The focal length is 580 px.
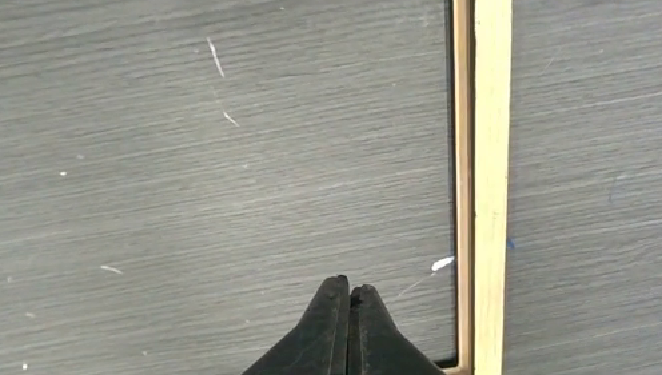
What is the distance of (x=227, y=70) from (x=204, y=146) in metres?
0.035

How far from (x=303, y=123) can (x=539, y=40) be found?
0.356ft

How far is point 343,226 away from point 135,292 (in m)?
0.107

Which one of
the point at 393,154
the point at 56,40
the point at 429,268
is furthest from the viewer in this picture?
the point at 429,268

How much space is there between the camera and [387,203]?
275 mm

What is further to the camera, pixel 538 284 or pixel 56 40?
pixel 538 284

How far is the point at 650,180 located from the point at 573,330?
9.3 centimetres

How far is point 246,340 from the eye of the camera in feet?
0.985

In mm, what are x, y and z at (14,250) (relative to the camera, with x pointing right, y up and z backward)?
(-146, -29, -271)

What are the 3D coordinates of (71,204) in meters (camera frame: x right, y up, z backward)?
(-0.116, -0.008, -0.264)

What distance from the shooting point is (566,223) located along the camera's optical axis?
28.6cm

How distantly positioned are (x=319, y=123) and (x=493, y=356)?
160 mm

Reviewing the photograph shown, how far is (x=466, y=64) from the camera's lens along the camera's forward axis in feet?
0.821

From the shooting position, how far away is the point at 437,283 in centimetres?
29.5

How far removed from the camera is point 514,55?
25.1 cm

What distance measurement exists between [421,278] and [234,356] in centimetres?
10.7

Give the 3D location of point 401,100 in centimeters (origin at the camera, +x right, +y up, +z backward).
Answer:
(3.1, 3.8, -25.6)

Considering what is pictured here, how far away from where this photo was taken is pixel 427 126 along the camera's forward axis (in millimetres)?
261

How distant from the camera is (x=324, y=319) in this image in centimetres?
11.2

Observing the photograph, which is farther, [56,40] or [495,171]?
[495,171]

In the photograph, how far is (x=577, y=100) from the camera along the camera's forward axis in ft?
0.856

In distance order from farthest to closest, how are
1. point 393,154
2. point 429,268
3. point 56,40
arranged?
1. point 429,268
2. point 393,154
3. point 56,40
